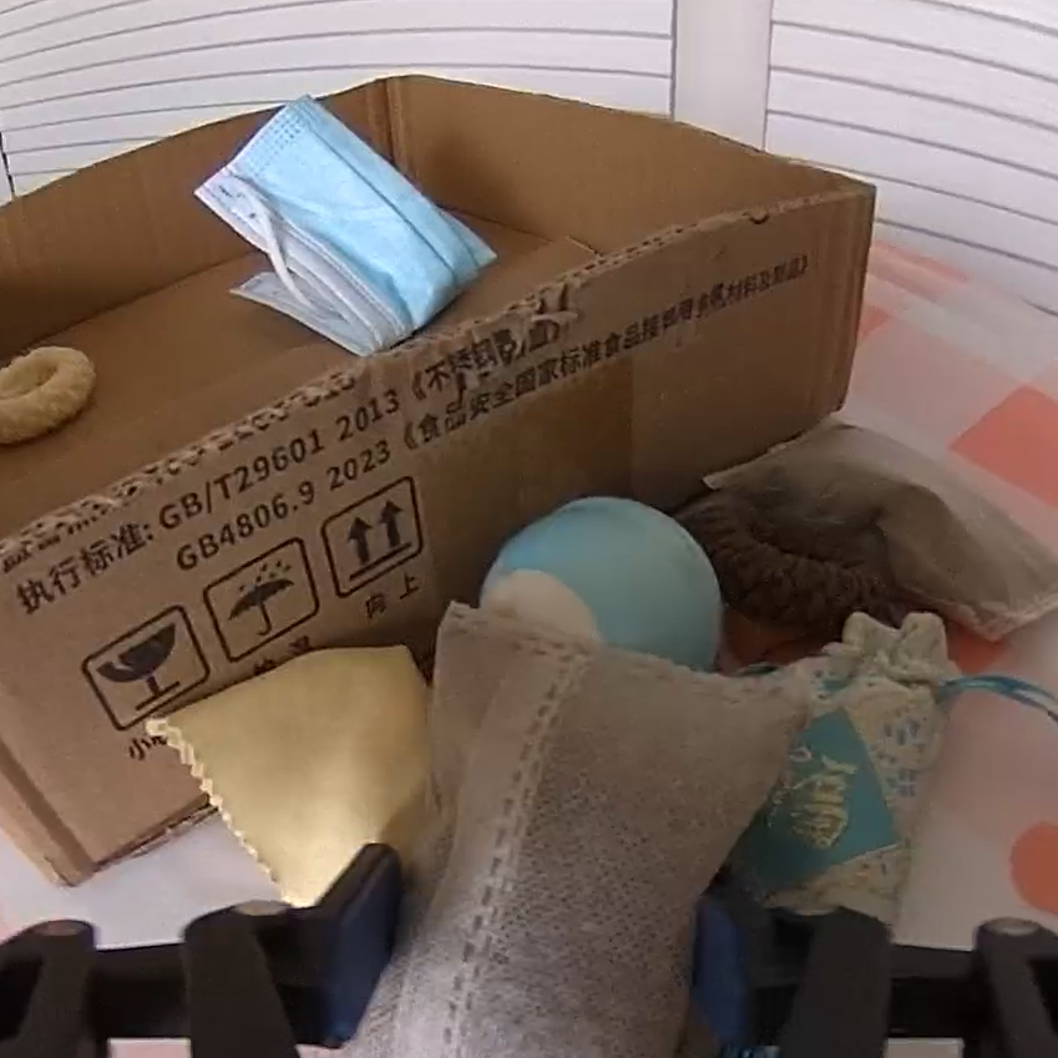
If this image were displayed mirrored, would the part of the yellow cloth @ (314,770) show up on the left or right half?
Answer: right
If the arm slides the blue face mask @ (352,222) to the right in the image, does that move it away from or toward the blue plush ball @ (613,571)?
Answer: toward
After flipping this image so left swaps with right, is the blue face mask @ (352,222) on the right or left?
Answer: right
